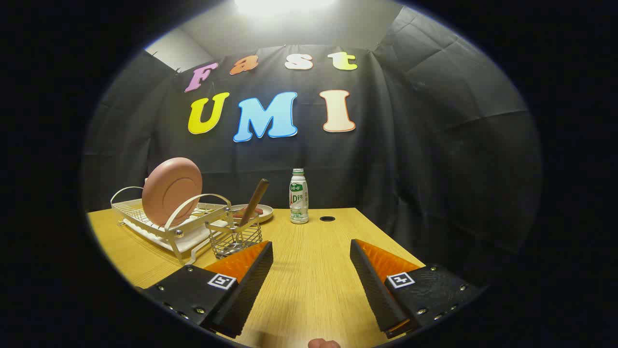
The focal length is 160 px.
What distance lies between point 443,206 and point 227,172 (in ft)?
3.165

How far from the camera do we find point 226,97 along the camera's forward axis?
2.277 ft

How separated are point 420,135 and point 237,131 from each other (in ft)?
2.837

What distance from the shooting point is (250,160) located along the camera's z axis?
2.313 feet

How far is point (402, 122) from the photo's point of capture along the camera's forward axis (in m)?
0.642

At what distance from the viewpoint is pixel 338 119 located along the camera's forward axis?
2.313 ft

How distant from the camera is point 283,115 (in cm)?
70.0

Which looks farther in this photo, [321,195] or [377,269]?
[321,195]

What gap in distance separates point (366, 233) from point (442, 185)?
37.2 cm

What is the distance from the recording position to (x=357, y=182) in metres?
0.716

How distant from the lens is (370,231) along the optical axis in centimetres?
38.4

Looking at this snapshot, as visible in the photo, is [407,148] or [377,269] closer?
[377,269]

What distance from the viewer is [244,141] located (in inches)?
27.67

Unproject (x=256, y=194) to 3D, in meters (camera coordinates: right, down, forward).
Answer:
(-0.079, 0.022, 0.209)

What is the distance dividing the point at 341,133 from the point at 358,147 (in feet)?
0.366

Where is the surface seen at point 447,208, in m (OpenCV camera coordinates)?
(0.488, 0.115, 0.411)

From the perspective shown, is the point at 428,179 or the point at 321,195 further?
the point at 321,195

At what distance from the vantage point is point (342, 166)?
71.1cm

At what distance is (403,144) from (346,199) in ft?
1.353

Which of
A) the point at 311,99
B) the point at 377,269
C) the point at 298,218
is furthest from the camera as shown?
the point at 311,99

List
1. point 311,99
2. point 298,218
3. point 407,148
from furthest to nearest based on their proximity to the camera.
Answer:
point 311,99
point 407,148
point 298,218

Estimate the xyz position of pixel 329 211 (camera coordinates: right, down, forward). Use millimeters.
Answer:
(64, 149, 648)

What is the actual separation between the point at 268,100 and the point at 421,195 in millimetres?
889
